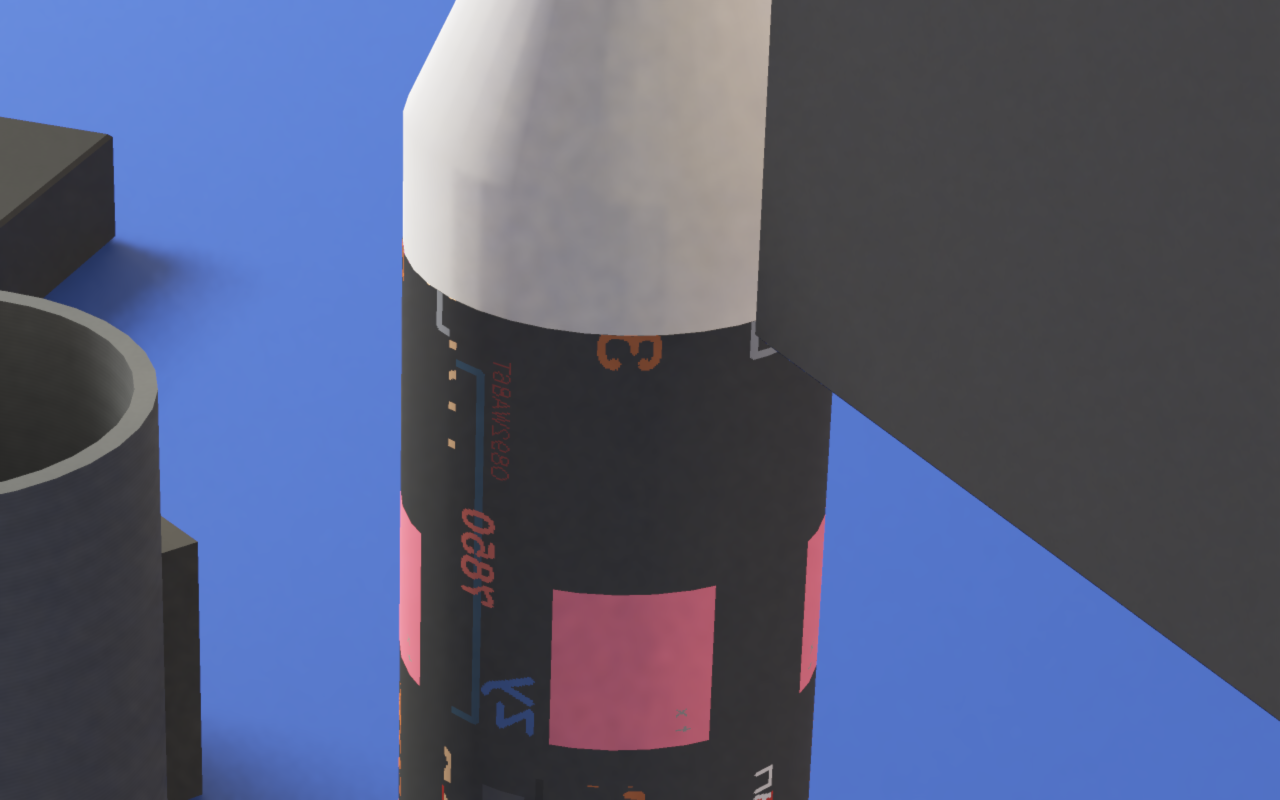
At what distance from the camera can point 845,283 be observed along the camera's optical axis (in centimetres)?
48.4

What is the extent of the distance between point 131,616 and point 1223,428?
0.521 feet

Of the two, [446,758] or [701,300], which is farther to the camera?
[446,758]

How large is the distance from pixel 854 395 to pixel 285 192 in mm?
369

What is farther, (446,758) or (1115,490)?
(446,758)

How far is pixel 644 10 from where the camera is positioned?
0.509m

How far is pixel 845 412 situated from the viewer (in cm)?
75.4

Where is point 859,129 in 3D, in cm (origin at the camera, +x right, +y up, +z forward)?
(2.6, 3.2, 47.5)

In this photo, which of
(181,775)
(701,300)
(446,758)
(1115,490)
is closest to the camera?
(1115,490)

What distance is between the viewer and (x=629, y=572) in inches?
20.99

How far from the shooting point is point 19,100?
0.881 m

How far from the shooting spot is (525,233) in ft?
1.689

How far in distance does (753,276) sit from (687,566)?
1.63 inches

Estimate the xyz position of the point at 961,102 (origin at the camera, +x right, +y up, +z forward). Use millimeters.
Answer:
(36, 34, 454)

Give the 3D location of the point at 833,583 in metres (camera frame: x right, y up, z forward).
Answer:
(0.033, -0.032, 0.694)

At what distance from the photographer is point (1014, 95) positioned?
0.445m

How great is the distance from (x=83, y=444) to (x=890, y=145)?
132 mm

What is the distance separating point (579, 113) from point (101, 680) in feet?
0.309

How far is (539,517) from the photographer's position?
0.531 metres

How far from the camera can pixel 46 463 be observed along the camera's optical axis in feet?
1.798

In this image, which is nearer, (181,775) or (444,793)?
(444,793)

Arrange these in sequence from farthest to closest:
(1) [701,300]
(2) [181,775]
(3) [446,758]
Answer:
(2) [181,775]
(3) [446,758]
(1) [701,300]

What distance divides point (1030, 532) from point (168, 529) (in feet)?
0.622
